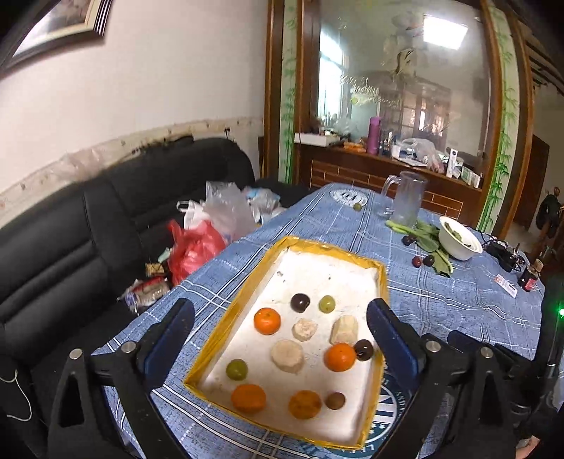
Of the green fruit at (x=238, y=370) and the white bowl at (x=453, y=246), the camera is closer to the green fruit.
